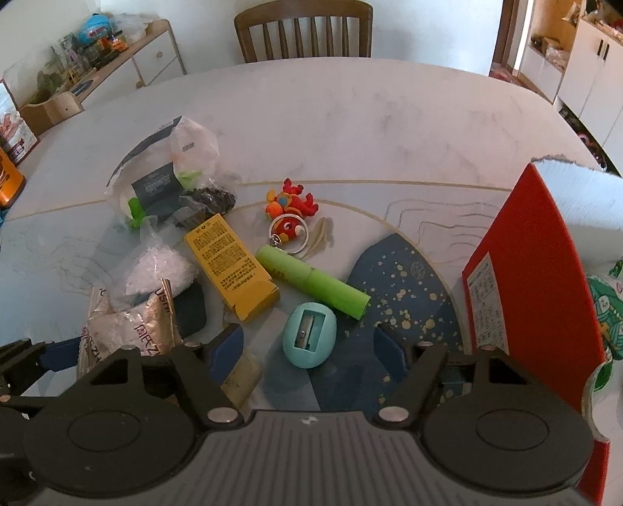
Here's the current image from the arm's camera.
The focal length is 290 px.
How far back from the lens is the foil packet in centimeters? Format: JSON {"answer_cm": 14.6}
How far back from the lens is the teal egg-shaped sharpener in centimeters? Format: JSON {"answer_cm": 16.3}
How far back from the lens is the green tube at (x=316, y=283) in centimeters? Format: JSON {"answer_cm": 18.3}
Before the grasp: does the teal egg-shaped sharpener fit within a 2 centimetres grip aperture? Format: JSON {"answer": false}
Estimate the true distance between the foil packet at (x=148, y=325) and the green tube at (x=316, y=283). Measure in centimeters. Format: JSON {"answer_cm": 10.6}
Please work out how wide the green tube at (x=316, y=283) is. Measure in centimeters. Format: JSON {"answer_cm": 1.6}
